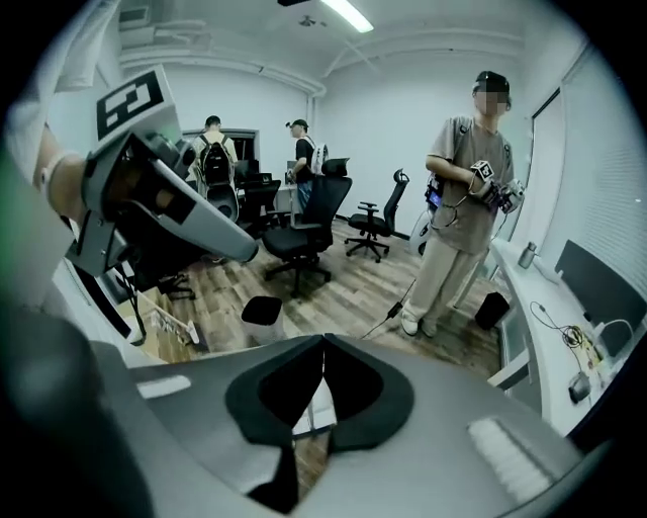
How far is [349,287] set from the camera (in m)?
1.47

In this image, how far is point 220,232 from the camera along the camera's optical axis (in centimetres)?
9.7

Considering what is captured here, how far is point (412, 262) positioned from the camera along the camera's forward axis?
1.94 m

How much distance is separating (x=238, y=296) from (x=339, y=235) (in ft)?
6.22

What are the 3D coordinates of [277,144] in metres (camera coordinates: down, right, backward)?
(-2.198, -0.860, -2.464)

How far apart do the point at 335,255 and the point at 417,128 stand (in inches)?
93.69

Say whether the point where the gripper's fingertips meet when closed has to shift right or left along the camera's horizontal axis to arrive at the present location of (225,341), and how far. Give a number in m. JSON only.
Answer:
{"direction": "left", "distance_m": 0.667}

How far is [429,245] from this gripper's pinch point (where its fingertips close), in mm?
923

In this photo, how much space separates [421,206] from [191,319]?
10.779 ft

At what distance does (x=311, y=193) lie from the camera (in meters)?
1.50

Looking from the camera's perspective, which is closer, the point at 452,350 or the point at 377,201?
the point at 452,350

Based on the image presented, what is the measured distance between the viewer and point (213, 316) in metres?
1.06

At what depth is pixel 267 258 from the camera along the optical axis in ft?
6.15

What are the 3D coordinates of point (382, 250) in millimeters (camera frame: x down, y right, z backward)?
(-132, 903, -2212)

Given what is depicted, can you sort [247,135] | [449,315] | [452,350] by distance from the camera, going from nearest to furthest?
1. [452,350]
2. [449,315]
3. [247,135]

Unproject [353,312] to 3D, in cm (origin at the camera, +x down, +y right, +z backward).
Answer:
(43.5, 25.3, -120.8)

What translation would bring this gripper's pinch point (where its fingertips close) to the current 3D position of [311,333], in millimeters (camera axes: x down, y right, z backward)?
(472, -69, -915)

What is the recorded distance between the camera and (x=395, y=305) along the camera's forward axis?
1002 millimetres

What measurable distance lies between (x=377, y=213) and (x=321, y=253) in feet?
5.01

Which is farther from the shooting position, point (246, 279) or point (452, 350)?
point (246, 279)

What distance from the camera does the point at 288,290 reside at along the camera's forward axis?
139.3cm

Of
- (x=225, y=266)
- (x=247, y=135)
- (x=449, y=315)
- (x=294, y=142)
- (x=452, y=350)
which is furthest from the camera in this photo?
(x=294, y=142)

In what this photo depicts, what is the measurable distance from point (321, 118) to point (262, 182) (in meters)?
2.40

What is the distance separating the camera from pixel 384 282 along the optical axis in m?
1.55

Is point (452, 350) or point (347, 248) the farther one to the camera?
point (347, 248)

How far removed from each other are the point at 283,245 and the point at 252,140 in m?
2.47

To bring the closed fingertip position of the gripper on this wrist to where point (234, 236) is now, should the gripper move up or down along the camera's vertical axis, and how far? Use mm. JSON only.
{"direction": "up", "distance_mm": 71}
